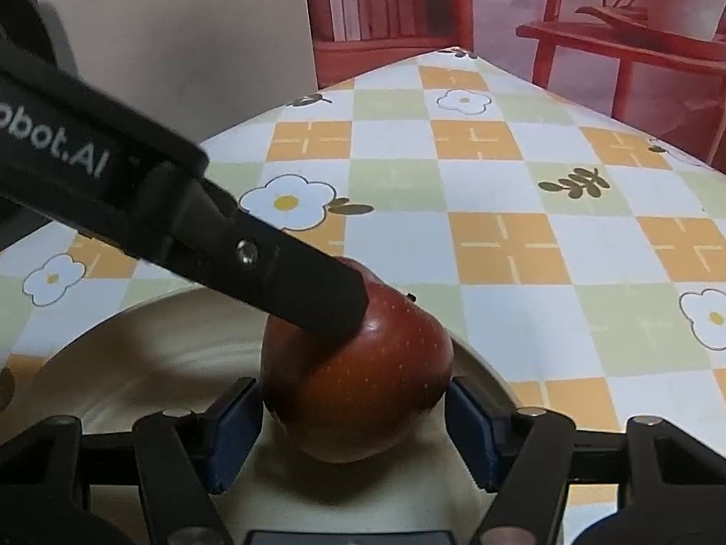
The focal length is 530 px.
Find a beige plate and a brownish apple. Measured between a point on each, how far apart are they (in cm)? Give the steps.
Beige plate: at (174, 352), depth ≈ 20.2 cm
Brownish apple: at (344, 403), depth ≈ 12.3 cm
Difference across the image ≈ 6.9 cm
Depth difference = 20.2 − 12.3 = 7.9 cm
Total distance = √(difference across the image² + depth difference²) = √(6.9² + 7.9²) = 10.5 cm
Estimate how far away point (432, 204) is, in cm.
28.8
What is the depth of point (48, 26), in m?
0.952
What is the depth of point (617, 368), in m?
0.196
